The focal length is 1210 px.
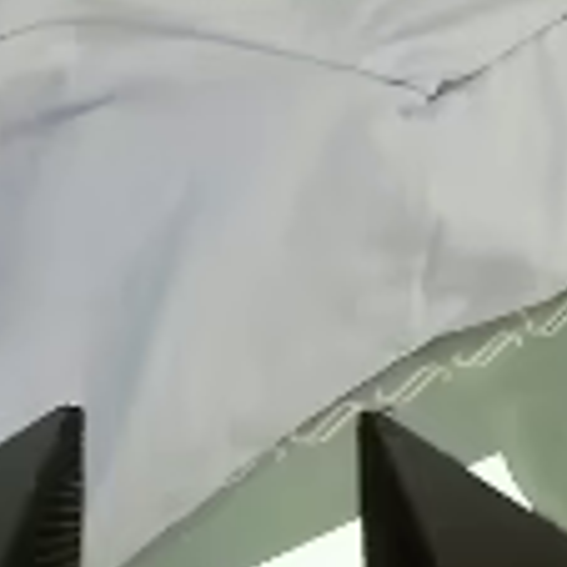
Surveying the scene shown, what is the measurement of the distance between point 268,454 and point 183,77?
118 mm

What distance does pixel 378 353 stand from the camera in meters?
0.389

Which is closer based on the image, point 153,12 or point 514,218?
point 153,12

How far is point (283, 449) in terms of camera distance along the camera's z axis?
0.372 meters

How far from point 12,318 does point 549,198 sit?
20.0cm

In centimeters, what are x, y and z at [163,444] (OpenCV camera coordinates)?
(-3.5, 4.6, 34.6)

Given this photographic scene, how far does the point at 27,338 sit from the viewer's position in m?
0.315

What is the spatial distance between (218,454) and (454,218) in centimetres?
11.1

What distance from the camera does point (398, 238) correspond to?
1.261 ft

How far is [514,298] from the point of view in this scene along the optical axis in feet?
1.380

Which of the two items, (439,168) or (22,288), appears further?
(439,168)

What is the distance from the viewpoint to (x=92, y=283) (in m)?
0.324

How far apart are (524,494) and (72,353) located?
0.638 feet

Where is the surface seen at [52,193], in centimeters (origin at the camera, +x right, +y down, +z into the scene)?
(-6.0, -2.4, 31.2)

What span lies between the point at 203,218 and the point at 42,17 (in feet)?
0.239

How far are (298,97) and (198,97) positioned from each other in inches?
1.35

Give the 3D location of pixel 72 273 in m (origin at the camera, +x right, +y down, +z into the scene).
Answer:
(-0.056, -0.003, 0.319)

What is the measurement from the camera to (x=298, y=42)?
0.348 m

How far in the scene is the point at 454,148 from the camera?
391 mm

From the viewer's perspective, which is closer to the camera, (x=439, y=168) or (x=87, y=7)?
(x=87, y=7)

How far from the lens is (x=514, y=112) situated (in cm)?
40.3
